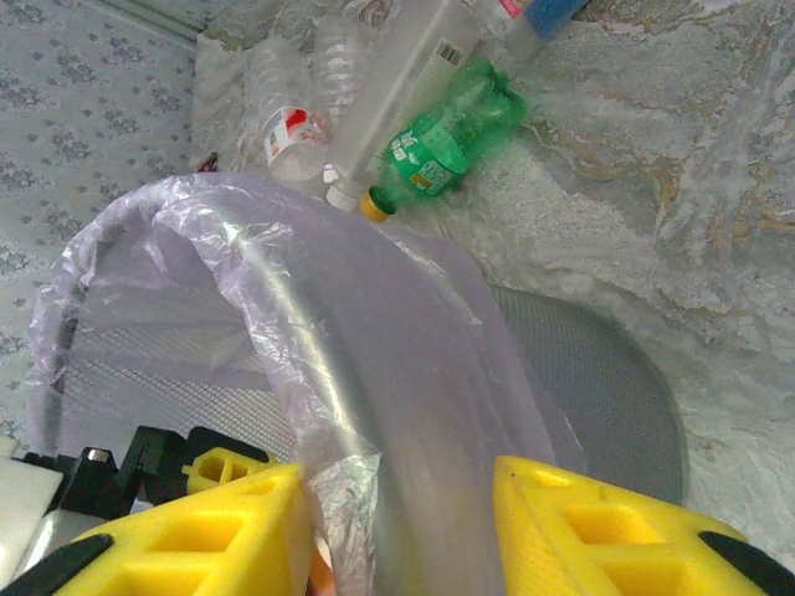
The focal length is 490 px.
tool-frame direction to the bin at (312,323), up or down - up
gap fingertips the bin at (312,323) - 4 cm
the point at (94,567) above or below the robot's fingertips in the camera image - below
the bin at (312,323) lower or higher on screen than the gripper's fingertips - higher
